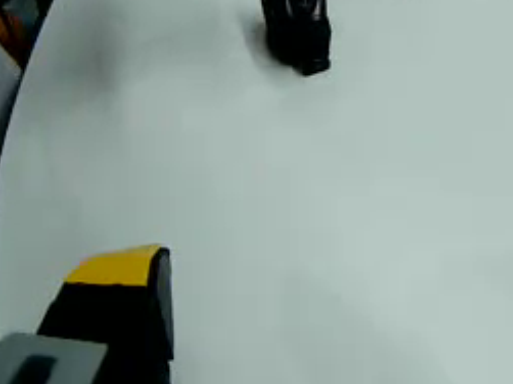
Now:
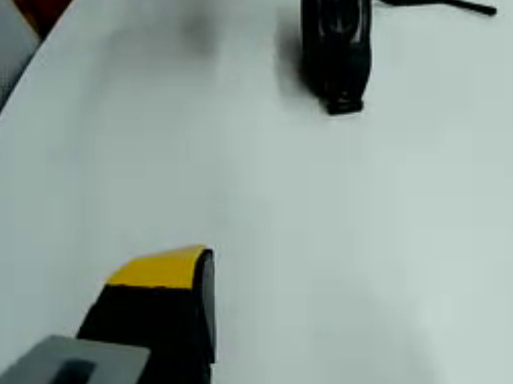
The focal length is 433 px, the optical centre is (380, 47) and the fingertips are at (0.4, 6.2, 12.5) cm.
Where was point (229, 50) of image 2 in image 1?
[203, 45]
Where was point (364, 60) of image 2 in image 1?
[325, 28]
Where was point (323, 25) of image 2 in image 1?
[291, 3]
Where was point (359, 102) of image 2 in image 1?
[328, 61]
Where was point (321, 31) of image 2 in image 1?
[289, 9]
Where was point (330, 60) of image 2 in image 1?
[299, 32]
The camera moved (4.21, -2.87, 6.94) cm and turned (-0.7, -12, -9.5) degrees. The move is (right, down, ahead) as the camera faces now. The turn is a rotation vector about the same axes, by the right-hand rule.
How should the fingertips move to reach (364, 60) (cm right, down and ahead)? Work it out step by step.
In image 1: (325, 28)
Lens distortion: small
With the camera's turn undone = (325, 28) rotated by (0.7, 12, 9.5) degrees = (420, 22)
Parallax in x = 420 - 364 = 56 px
Pixels from centre = 420 - 380 = 40 px
Depth = (focal length * move right - pixels from centre * move ahead) / parallax = (433 * 4.21 - 40 * 6.94) / 56 = (1822.93 - 277.6) / 56 = 1545.33 / 56 = 27.6 cm
Right of the camera = (x - centre x) * depth / focal length = (364 - 380) * 27.6 / 433 = -1.0 cm
Down from the camera = (y - centre y) * depth / focal length = (60 - 47) * 27.6 / 433 = 0.8 cm
Offset = (right, down, depth) - fingertips = (-1.0, 0.8, 27.6) - (0.4, 6.2, 12.5) = (-1.4, -5.4, 15.1) cm
Between the fingers? no
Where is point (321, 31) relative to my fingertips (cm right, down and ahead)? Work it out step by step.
In image 1: (289, 9)
Lens distortion: small
With the camera's turn undone = (289, 9) rotated by (0.7, 12, 9.5) degrees = (388, -2)
Parallax in x = 388 - 321 = 67 px
Pixels from centre = 388 - 380 = 8 px
Depth = (focal length * move right - pixels from centre * move ahead) / parallax = (433 * 4.21 - 8 * 6.94) / 67 = (1822.93 - 55.52) / 67 = 1767.41 / 67 = 26.4 cm
Right of the camera = (x - centre x) * depth / focal length = (321 - 380) * 26.4 / 433 = -3.6 cm
Down from the camera = (y - centre y) * depth / focal length = (31 - 47) * 26.4 / 433 = -1.0 cm
Offset = (right, down, depth) - fingertips = (-3.6, -1.0, 26.4) - (0.4, 6.2, 12.5) = (-4.0, -7.2, 13.9) cm
Between the fingers? no
